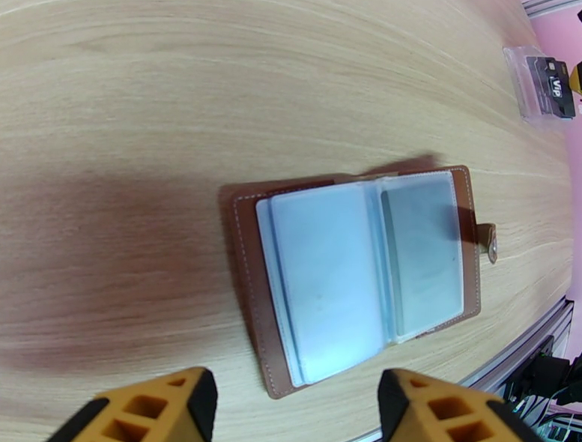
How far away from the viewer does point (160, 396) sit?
~6.7 centimetres

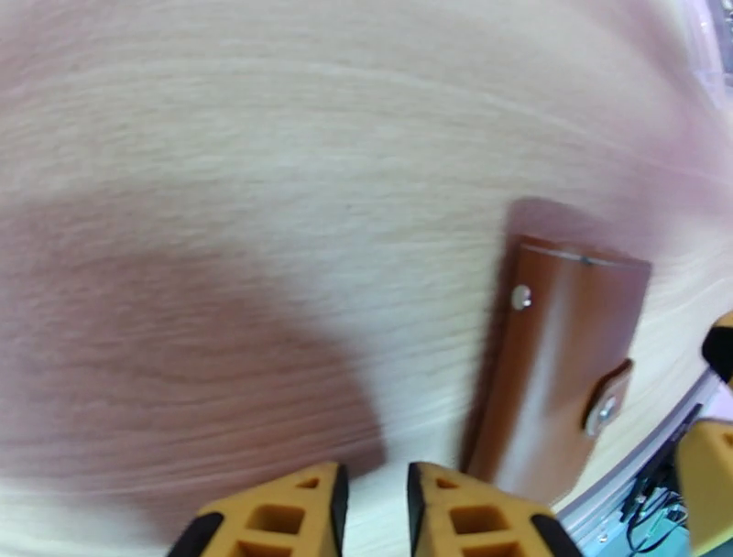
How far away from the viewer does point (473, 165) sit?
~8.7 centimetres

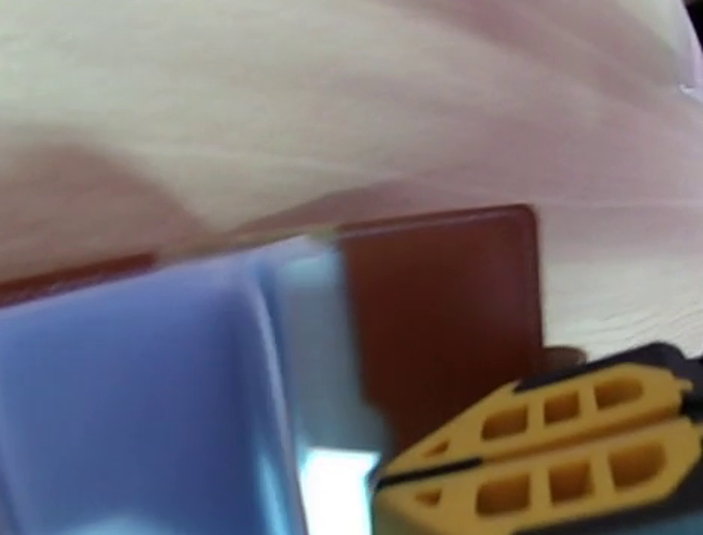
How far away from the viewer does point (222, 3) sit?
~13.1 centimetres

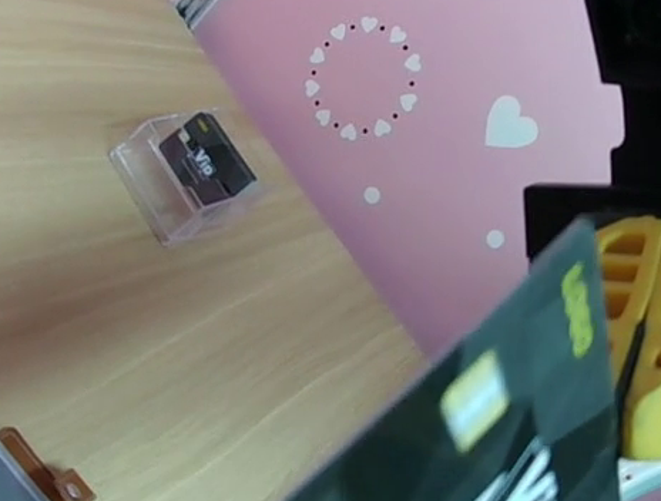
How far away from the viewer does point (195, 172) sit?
~52.9 centimetres

